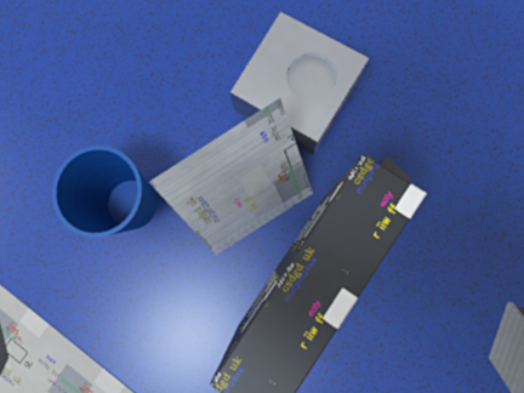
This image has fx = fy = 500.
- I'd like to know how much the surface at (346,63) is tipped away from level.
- 0 deg.
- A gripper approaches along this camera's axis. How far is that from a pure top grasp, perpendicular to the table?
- 7 deg.
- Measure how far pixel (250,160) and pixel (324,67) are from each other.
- 4.4in.
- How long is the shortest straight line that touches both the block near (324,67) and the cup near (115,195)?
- 3.8in.
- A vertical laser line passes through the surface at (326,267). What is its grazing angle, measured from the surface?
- 90 deg.
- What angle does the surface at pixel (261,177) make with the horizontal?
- 67 deg.
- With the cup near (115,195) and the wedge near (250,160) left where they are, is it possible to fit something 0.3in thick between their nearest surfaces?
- Yes.
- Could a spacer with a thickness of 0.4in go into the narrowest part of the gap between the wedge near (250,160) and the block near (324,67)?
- No.
